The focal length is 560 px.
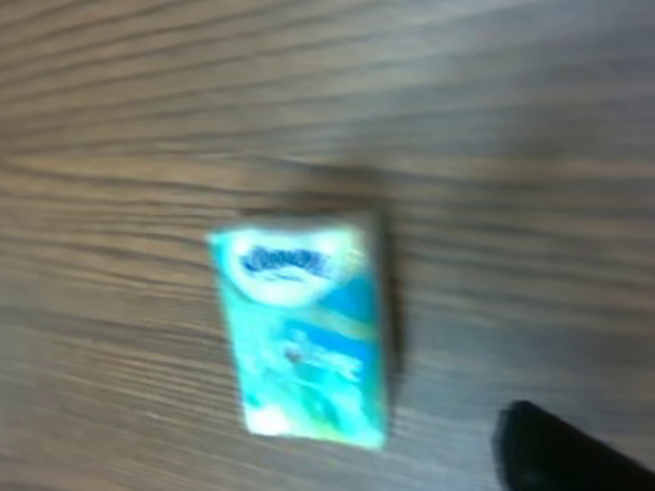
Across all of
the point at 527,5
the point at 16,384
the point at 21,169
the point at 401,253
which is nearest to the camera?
the point at 527,5

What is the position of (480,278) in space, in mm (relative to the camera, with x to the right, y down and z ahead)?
(47, 10, 184)

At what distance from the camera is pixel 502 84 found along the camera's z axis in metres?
0.166

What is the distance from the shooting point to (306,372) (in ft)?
0.583

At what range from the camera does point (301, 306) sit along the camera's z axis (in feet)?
0.560

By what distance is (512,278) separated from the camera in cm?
18.2

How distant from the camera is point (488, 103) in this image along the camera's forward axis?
0.553 ft

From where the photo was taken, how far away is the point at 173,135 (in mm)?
200

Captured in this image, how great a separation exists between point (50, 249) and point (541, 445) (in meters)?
0.213

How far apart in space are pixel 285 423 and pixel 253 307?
0.138 ft

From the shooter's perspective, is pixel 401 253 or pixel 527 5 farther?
pixel 401 253

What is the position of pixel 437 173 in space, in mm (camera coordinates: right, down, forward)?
(34, -23, 178)

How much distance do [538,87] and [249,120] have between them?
0.090 meters

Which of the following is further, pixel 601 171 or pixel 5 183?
pixel 5 183

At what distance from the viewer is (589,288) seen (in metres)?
0.177

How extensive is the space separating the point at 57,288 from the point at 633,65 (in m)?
0.229

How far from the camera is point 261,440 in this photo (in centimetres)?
22.9

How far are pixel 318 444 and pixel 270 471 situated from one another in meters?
0.028

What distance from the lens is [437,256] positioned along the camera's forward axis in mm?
186

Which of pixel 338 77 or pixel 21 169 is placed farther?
pixel 21 169

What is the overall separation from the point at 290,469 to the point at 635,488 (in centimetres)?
17.7

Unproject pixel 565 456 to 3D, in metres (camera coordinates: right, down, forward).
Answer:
(0.033, 0.029, 0.083)

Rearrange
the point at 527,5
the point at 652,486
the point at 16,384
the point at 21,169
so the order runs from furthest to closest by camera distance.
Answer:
the point at 16,384, the point at 21,169, the point at 527,5, the point at 652,486
